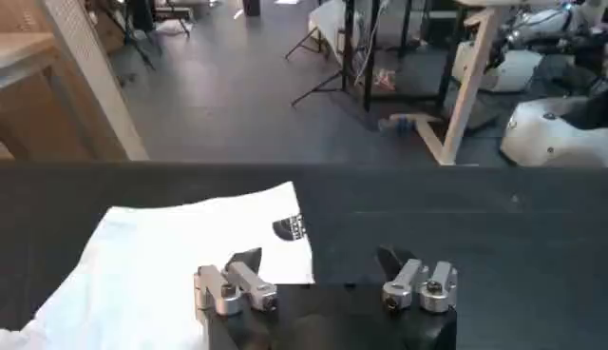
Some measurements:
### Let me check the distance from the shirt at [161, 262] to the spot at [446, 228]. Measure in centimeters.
Just about 23.6 centimeters.

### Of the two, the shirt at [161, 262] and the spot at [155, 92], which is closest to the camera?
The shirt at [161, 262], it seems.

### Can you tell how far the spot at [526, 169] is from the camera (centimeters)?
Somewhere near 32.3 centimeters.

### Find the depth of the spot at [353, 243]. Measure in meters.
Close to 0.254 meters.

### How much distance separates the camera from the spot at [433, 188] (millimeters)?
304 millimeters or so.

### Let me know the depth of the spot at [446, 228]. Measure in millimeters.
About 264 millimeters.

